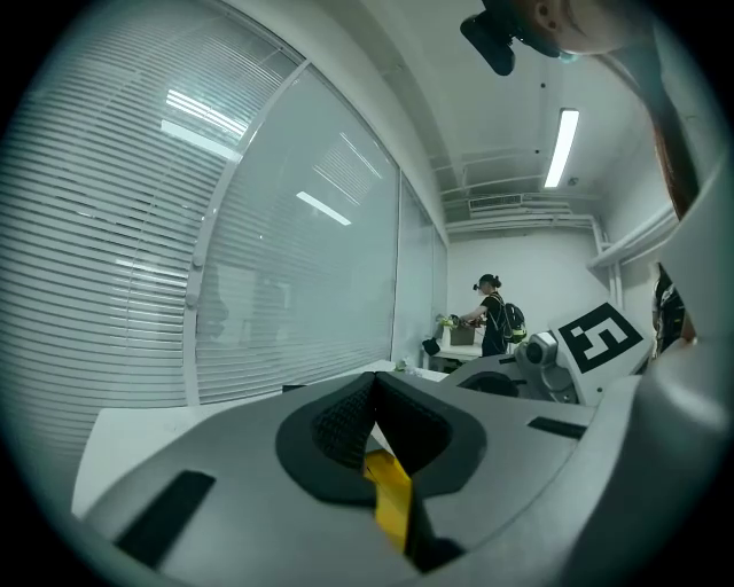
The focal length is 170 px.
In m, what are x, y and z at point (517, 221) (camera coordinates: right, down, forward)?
(2.649, -1.249, 2.395)

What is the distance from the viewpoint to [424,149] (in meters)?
2.10

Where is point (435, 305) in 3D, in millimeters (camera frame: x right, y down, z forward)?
(910, 190, 2286)

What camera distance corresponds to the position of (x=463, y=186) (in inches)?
95.18

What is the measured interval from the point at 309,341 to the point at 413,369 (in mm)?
452

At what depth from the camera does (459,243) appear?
3.25m

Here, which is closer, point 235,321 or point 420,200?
point 235,321

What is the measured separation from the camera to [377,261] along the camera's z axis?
3.410ft

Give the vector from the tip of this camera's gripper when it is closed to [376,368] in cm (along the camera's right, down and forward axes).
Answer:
(3.4, 36.1, 77.4)

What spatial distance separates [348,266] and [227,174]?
0.59 meters

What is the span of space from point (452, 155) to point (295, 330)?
9.708ft

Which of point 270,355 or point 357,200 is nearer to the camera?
point 270,355

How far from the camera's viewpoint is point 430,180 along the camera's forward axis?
7.346 feet

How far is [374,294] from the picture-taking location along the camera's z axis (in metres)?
1.01

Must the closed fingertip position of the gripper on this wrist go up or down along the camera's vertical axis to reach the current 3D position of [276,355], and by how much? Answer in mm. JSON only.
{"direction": "down", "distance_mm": 162}

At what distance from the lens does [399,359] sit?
4.286 feet

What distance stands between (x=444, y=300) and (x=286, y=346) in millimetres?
2820

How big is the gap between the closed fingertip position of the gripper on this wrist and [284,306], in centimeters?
52.8

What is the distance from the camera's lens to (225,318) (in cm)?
39.1

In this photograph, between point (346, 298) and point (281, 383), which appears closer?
point (281, 383)

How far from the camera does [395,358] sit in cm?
123.6

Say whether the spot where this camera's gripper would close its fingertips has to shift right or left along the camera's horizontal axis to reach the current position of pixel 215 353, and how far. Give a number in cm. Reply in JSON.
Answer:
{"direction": "left", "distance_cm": 42.0}

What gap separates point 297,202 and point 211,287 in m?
0.41

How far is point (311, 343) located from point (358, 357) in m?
0.33

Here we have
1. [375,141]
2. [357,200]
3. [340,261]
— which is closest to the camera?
[340,261]

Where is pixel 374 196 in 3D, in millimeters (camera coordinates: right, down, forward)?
(35, -603, 1012)

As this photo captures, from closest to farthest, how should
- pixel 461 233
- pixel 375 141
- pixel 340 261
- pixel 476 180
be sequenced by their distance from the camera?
pixel 340 261 → pixel 375 141 → pixel 476 180 → pixel 461 233
